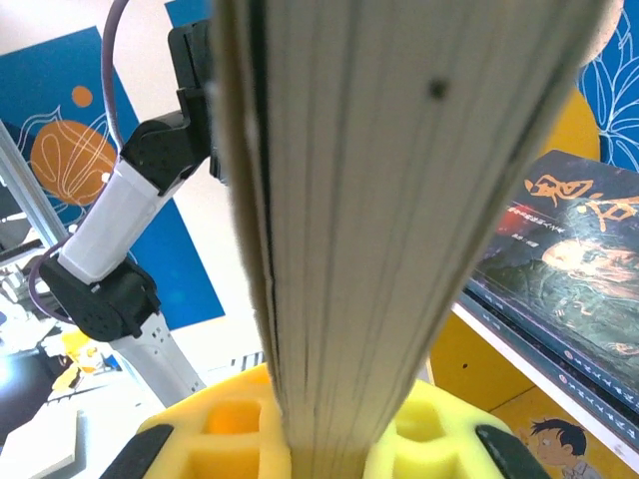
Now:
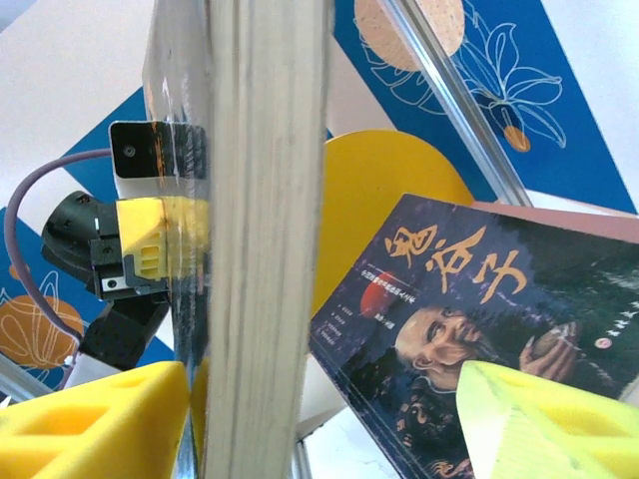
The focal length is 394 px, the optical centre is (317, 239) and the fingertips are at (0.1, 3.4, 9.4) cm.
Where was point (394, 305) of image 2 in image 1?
[537, 231]
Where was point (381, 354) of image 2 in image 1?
[525, 263]
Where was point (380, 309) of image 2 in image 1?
[519, 231]
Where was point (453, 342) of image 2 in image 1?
[620, 267]
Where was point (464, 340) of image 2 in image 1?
[634, 268]
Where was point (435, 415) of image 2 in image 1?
[604, 312]
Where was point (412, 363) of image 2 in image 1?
[567, 274]
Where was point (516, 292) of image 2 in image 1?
out of view
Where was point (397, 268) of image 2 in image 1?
[540, 205]
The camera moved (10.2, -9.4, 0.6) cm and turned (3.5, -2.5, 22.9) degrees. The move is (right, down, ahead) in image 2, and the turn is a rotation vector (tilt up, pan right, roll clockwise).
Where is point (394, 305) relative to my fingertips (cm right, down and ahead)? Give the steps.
Same point in image 1: (537, 231)
Lens distortion: small
Corrected for the turn = (537, 231) rotated by (-3.5, 2.5, -22.9) degrees = (542, 164)
Shift in x = 542 - 394 = 148 px
Pixels from centre = 542 - 317 = 225 px
Depth = (focal length * move right - pixels from centre * move ahead) / shift = (394 * 10.2 - 225 * 0.6) / 148 = (4018.8 - 135) / 148 = 3883.8 / 148 = 26.2 cm
Right of the camera = (x - centre x) * depth / focal length = (394 - 317) * 26.2 / 394 = 5.1 cm
Down from the camera = (y - centre y) * depth / focal length = (305 - 239) * 26.2 / 394 = 4.4 cm
From the fingertips = (right, down, depth) - fingertips = (5.1, 4.4, 26.2) - (0.1, 3.4, 9.4) = (5.0, 1.0, 16.8) cm
Between the fingers? no
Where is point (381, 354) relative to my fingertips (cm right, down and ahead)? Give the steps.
Same point in image 1: (525, 263)
Lens distortion: small
Corrected for the turn = (525, 263) rotated by (-3.5, 2.5, -22.9) degrees = (544, 199)
Shift in x = 544 - 381 = 163 px
Pixels from centre = 544 - 317 = 227 px
Depth = (focal length * move right - pixels from centre * move ahead) / shift = (394 * 10.2 - 227 * 0.6) / 163 = (4018.8 - 136.2) / 163 = 3882.6 / 163 = 23.8 cm
Right of the camera = (x - centre x) * depth / focal length = (381 - 317) * 23.8 / 394 = 3.9 cm
Down from the camera = (y - centre y) * depth / focal length = (354 - 239) * 23.8 / 394 = 6.9 cm
From the fingertips = (right, down, depth) - fingertips = (3.9, 6.9, 23.8) - (0.1, 3.4, 9.4) = (3.8, 3.5, 14.4) cm
Between the fingers? no
